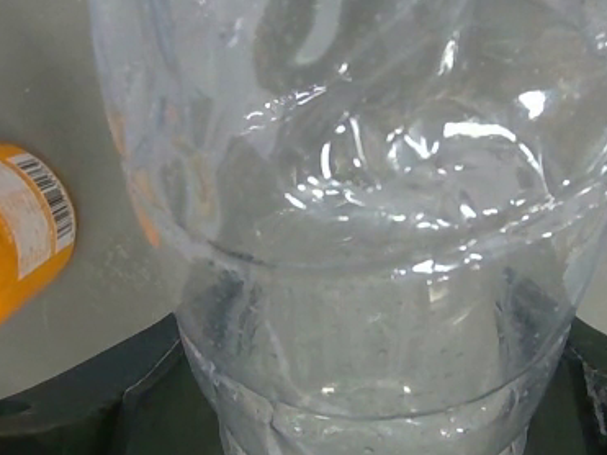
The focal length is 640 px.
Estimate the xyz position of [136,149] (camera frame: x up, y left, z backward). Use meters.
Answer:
(0.030, 0.064, -0.254)

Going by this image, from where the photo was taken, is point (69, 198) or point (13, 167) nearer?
point (13, 167)

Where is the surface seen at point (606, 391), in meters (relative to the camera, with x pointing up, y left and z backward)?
(-0.022, -0.040, -0.082)

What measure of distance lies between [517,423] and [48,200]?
18.9cm

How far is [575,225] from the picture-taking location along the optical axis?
0.884 ft

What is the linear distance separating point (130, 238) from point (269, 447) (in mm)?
176

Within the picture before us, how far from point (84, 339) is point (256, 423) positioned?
0.626ft

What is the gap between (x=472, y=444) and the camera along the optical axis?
0.340 ft

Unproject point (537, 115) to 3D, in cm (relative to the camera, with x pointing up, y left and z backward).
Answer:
(4.5, -9.3, -24.5)

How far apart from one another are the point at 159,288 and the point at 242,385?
174 mm

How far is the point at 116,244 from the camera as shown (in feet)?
0.881

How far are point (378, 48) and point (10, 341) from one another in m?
0.191

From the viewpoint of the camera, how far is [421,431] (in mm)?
100

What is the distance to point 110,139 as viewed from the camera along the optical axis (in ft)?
0.849

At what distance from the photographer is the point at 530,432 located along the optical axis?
113 millimetres

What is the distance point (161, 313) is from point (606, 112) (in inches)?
8.05

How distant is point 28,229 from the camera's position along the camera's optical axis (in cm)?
21.9

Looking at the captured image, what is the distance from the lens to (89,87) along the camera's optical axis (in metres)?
0.254

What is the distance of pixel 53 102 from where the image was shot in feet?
0.839
